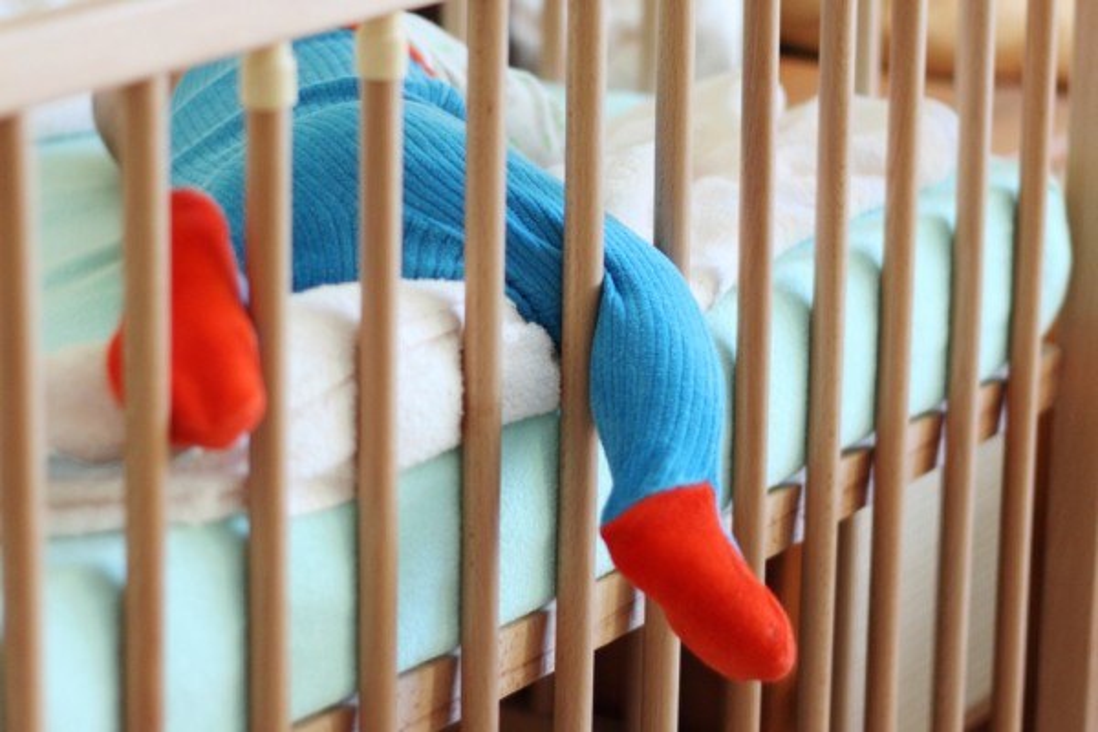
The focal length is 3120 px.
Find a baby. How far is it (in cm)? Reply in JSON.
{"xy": [626, 350], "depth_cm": 205.3}
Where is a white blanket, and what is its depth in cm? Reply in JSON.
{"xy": [443, 319], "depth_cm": 201.6}
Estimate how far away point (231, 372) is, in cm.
180.3
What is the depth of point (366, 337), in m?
1.91
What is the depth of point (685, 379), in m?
2.06
